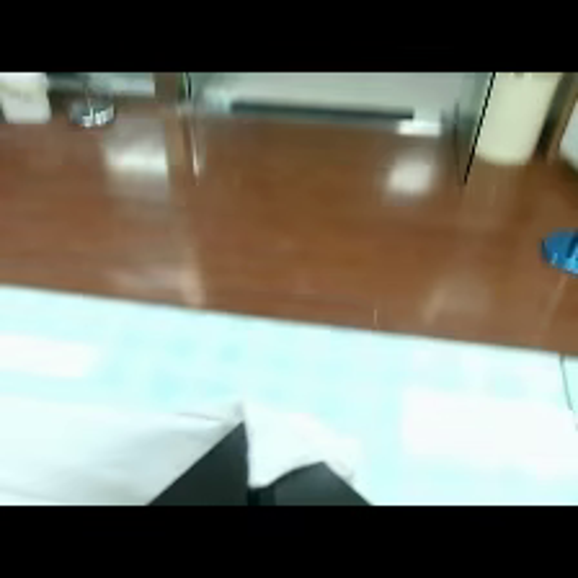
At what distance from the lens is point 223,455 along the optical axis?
0.161 meters

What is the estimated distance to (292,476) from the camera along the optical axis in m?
0.148

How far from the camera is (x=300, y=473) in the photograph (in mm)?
149
